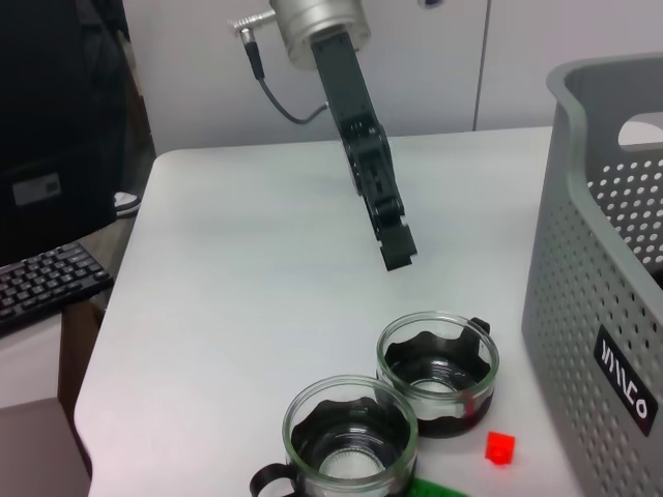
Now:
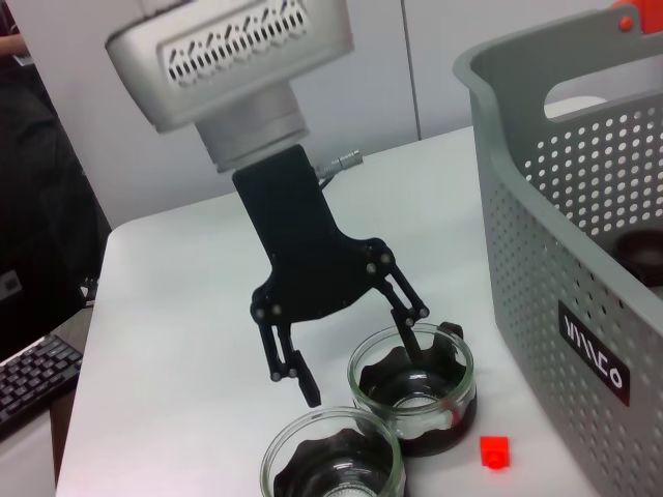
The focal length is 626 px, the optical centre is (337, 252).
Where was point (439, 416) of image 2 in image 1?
[455, 405]
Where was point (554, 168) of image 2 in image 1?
[613, 193]
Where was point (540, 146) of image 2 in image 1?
[605, 170]
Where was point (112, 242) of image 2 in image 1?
[158, 169]
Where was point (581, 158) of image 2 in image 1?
[640, 190]
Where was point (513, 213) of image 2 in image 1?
[574, 233]
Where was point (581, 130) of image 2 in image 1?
[647, 163]
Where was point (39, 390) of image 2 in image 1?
[56, 293]
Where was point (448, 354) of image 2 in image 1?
[473, 349]
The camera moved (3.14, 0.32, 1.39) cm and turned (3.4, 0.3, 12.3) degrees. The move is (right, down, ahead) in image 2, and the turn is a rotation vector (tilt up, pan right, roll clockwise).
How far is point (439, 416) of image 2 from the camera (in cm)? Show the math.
In image 1: (455, 405)
Lens distortion: small
Corrected for the turn = (455, 405) rotated by (-3.4, -0.3, -12.3) degrees = (488, 416)
Parallax in x = 488 - 439 = 49 px
Pixels from centre = 488 - 337 = 151 px
Depth = (focal length · move right - pixels from centre · move ahead) / parallax = (626 · 3.14 - 151 · 1.39) / 49 = (1965.64 - 209.89) / 49 = 1755.75 / 49 = 35.8 cm
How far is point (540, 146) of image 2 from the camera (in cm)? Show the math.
In image 1: (605, 170)
Lens distortion: small
Corrected for the turn = (605, 170) rotated by (-3.4, -0.3, -12.3) degrees = (579, 153)
Parallax in x = 579 - 540 = 39 px
Pixels from centre = 579 - 337 = 242 px
Depth = (focal length · move right - pixels from centre · move ahead) / parallax = (626 · 3.14 - 242 · 1.39) / 39 = (1965.64 - 336.38) / 39 = 1629.26 / 39 = 41.8 cm
